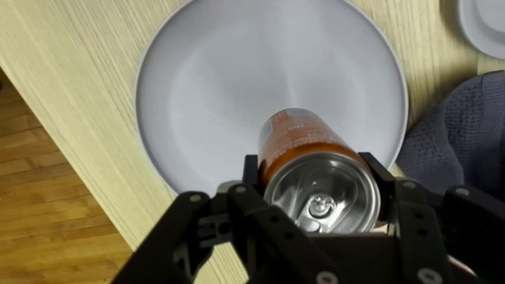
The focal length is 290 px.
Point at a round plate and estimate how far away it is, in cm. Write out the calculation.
Pixel: (247, 58)
Endpoints: (136, 108), (398, 66)
Size in the image = √((398 - 136)² + (108 - 66)²) = 265 px
Real size ≈ 25.0 cm
Distance from the camera = focal length × real size / size in the image = 290 × 25.0 / 265 = 27.4 cm
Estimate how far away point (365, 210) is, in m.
0.136
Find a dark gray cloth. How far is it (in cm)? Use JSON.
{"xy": [451, 155], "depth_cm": 23.2}
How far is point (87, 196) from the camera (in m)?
1.310
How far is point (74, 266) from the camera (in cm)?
152.6
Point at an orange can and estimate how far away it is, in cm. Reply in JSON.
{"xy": [318, 182], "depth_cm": 13.7}
